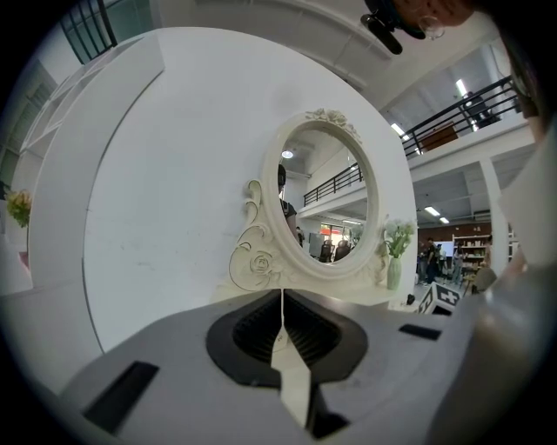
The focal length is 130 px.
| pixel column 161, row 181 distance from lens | 0.30 meters |
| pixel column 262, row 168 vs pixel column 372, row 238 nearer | Pixel column 262, row 168 |
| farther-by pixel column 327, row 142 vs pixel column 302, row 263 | 0.14 meters |
